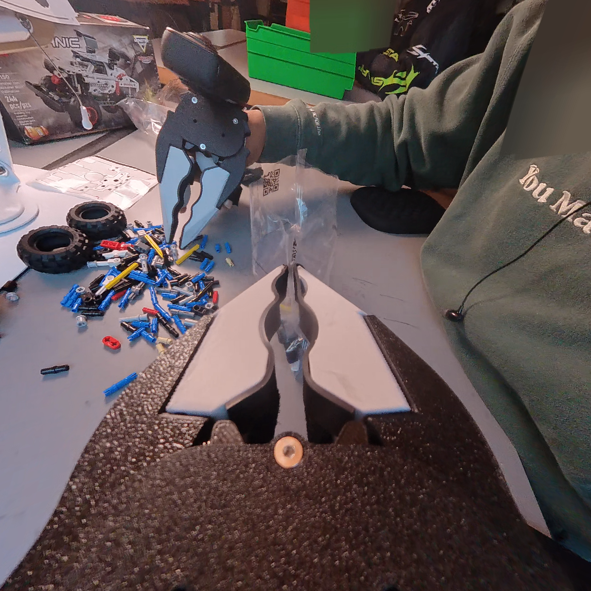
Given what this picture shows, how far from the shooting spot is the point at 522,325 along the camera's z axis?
22.0cm

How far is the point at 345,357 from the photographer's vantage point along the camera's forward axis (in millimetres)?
79

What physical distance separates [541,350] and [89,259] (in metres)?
0.436

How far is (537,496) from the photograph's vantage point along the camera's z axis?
20.2 centimetres

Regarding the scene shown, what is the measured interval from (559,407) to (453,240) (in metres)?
0.197

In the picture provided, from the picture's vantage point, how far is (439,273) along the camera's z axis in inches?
12.73

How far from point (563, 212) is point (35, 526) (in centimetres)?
42.8

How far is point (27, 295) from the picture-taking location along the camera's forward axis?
0.768 ft

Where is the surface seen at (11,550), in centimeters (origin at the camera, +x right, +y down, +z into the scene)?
(-15.6, 14.0, 13.6)

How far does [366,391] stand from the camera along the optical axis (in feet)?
0.227

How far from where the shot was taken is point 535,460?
0.206 m

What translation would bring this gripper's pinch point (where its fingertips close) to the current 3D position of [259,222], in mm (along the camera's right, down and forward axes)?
(-24, -35, 17)

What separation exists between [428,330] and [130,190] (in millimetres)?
444

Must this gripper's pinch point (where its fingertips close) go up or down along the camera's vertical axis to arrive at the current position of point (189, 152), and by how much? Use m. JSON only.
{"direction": "up", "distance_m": 0.145}

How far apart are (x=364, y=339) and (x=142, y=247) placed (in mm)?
286

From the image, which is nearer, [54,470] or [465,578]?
[465,578]

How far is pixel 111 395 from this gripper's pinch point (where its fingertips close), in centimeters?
17.5

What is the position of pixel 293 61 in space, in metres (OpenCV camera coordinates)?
(-0.005, -0.604, 0.640)

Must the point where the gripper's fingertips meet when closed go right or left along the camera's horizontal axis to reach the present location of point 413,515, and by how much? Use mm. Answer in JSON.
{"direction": "right", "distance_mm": 21}

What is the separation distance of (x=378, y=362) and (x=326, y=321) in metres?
0.025

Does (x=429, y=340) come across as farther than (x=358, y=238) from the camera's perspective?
No

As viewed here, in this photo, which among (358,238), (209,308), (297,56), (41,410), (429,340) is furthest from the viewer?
(297,56)

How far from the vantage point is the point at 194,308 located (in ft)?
0.823

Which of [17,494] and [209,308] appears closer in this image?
[17,494]

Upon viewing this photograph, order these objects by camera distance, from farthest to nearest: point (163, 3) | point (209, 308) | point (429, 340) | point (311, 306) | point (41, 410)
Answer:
point (163, 3), point (429, 340), point (209, 308), point (41, 410), point (311, 306)

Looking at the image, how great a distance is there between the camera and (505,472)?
0.204 metres

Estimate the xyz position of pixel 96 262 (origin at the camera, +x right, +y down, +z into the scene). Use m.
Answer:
(-0.212, -0.035, 0.265)
